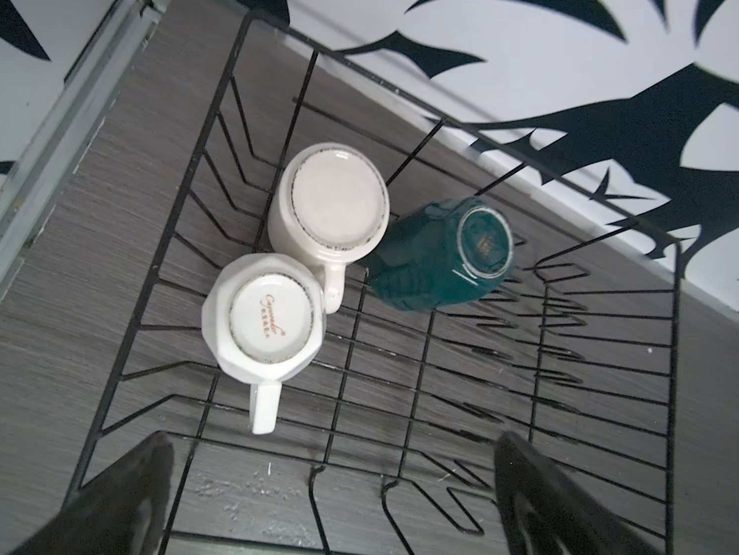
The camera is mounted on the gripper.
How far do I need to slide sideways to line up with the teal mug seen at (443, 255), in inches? Right by 3.1 inches
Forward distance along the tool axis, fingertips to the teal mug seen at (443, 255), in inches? 5.6 inches
